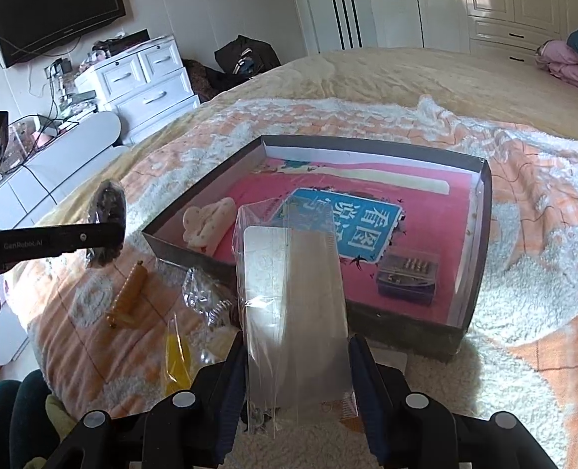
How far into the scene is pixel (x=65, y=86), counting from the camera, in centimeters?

113.2 cm

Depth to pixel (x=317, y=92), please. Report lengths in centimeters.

71.1 cm

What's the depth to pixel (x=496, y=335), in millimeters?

167 mm

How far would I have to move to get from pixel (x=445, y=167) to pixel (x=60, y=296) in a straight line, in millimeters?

476 mm

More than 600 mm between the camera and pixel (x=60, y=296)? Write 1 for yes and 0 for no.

0

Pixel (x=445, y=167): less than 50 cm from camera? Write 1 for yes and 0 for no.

1

